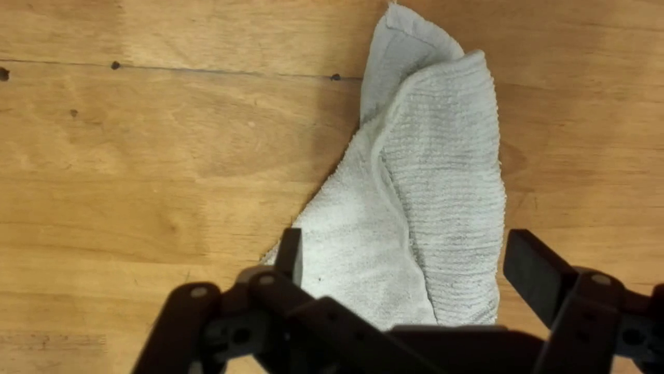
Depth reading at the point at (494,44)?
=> 24.0cm
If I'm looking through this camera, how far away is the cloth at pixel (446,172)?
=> 25.1cm
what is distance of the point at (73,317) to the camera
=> 33.1cm
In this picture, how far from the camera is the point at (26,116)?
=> 26.2cm
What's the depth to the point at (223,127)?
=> 26.4cm
